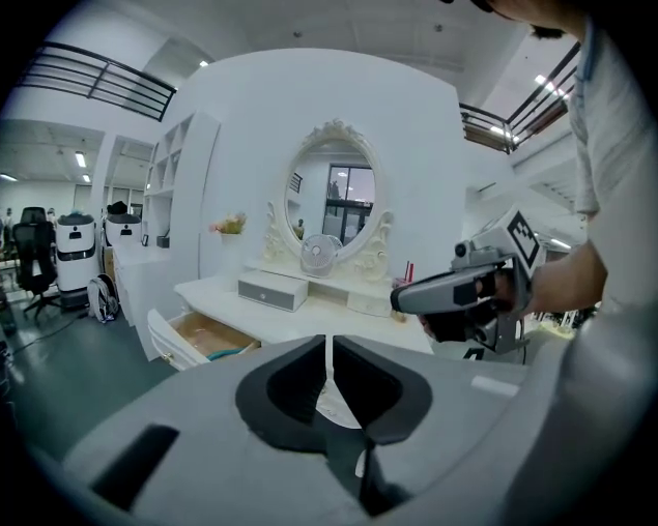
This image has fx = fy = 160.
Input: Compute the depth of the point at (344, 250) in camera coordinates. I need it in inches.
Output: 27.4 in
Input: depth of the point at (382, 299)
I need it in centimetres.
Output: 56.2 cm
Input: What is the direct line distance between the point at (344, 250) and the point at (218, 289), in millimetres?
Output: 579 mm
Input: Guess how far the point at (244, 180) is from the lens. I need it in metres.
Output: 0.844 m
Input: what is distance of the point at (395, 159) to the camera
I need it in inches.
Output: 23.9 in
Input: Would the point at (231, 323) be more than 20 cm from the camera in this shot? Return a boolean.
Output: True
